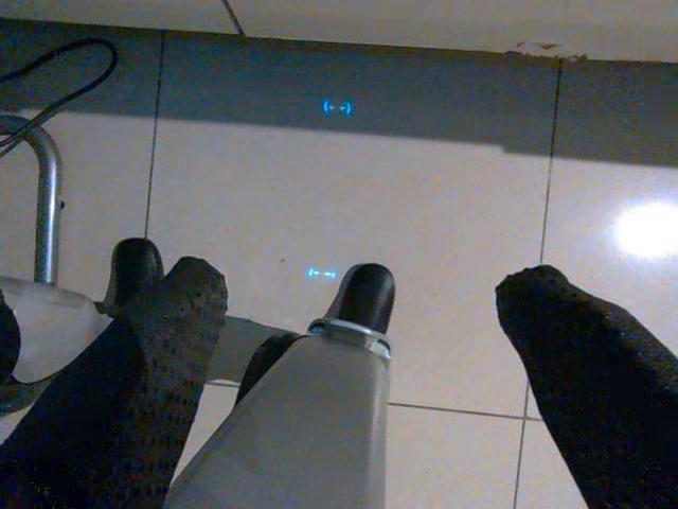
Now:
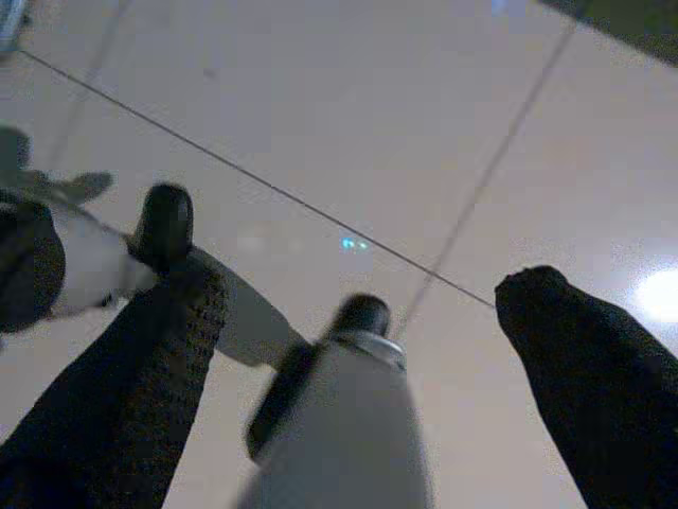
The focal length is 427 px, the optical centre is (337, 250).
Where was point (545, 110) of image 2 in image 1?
[564, 228]
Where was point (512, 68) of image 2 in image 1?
[519, 202]
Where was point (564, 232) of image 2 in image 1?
hidden
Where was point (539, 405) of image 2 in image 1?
on the gripper
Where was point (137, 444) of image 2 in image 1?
on the gripper
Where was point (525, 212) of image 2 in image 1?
hidden
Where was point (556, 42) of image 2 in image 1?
[548, 167]
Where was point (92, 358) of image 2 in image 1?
on the gripper
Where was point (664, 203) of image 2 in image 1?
out of view
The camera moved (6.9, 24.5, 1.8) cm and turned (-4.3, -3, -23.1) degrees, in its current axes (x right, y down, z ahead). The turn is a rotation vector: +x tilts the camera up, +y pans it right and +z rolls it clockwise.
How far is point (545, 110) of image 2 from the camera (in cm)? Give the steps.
Match in image 1: (564, 228)
Lens distortion: small
Without the rotation = (564, 228) rotated by (4.3, 3, 23.1) degrees = (589, 294)
Parallax in y = 294 - 110 = 184 px
Pixels from centre = 294 - 250 = 44 px
Depth = (focal length · move down - pixels from centre · move ahead) / parallax = (427 · 24.5 - 44 · 1.8) / 184 = (10461.5 - 79.2) / 184 = 10382.3 / 184 = 56.4 cm
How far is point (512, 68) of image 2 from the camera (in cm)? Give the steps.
Match in image 1: (519, 202)
Lens distortion: small
Without the rotation = (519, 202) rotated by (4.3, 3, 23.1) degrees = (557, 251)
Parallax in y = 251 - 68 = 183 px
Pixels from centre = 251 - 250 = 1 px
Depth = (focal length · move down - pixels from centre · move ahead) / parallax = (427 · 24.5 - 1 · 1.8) / 183 = (10461.5 - 1.8) / 183 = 10459.7 / 183 = 57.2 cm
